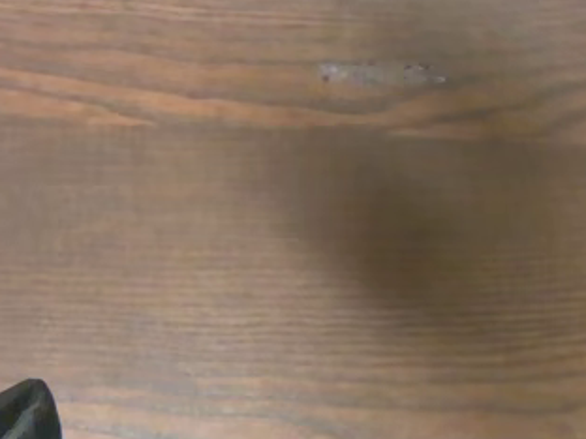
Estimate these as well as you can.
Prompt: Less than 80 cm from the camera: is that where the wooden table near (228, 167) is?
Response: Yes

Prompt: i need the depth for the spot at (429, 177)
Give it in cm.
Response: Close to 36.7 cm.

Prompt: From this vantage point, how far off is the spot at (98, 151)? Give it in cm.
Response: It's about 37.2 cm away.

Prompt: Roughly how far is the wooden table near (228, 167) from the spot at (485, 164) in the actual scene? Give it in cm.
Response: Close to 15.8 cm.

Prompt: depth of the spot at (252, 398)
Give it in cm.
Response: Estimated at 32.5 cm.

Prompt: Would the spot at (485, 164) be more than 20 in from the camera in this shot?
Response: No

